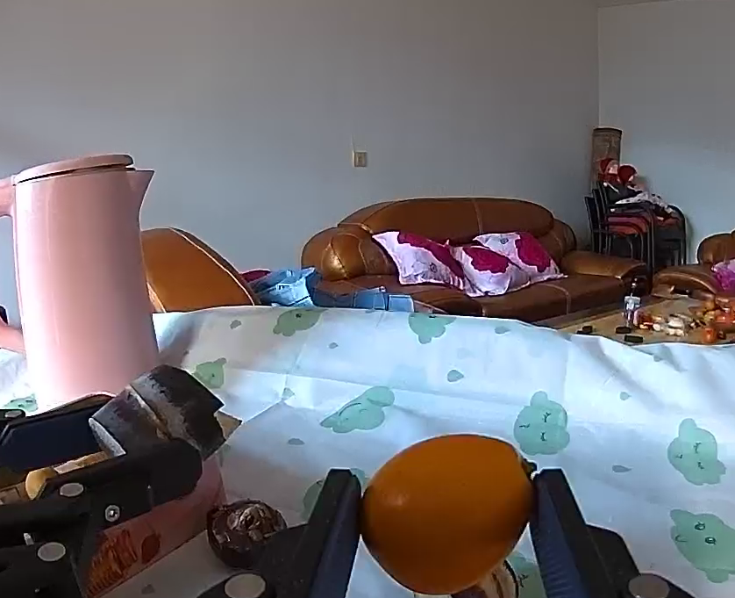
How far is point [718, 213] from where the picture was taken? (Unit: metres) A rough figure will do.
3.57 m
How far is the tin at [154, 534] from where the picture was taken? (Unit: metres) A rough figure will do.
0.25 m
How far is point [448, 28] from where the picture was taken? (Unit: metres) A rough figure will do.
3.30 m
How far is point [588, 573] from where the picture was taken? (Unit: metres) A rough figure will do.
0.07 m
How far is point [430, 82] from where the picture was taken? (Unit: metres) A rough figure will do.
3.29 m
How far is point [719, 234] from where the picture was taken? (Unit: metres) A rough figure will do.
3.33 m
